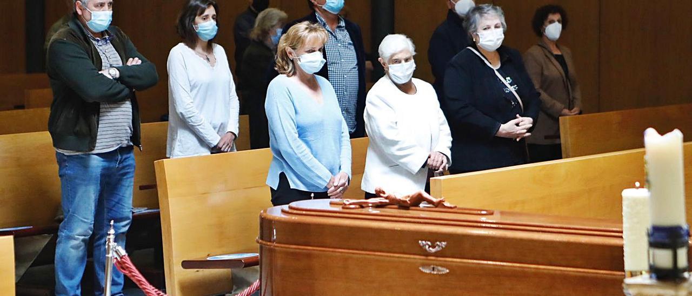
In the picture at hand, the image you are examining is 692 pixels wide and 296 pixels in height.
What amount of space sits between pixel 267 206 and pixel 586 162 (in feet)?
5.14

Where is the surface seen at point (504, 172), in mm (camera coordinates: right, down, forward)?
(601, 93, 7402)

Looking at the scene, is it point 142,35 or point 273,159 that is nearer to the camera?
point 273,159

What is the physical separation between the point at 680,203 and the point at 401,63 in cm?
605

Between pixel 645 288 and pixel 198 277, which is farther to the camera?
pixel 198 277

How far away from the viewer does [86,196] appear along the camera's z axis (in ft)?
27.9

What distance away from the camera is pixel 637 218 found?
8.73 feet

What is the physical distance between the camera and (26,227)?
9.70 meters

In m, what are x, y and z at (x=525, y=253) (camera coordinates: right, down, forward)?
(0.40, 0.23, 4.31)

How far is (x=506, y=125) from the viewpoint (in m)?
8.83

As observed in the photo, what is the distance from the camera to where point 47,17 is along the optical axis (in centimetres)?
2247

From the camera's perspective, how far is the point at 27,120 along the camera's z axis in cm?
1248

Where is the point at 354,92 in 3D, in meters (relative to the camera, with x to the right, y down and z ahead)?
(0.04, -0.28, 9.87)

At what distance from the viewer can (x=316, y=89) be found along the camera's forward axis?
26.6 feet

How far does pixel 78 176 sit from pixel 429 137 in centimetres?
155

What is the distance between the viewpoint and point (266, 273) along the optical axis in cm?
501

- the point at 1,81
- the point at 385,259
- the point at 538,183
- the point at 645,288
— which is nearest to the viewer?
the point at 645,288

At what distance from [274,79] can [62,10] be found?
47.8ft

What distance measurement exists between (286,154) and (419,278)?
3295 mm

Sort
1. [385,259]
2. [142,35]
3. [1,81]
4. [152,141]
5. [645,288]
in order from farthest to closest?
[142,35] → [1,81] → [152,141] → [385,259] → [645,288]

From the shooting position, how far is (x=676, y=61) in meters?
14.9

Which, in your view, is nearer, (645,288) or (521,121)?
(645,288)

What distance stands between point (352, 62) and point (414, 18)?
26.3 ft
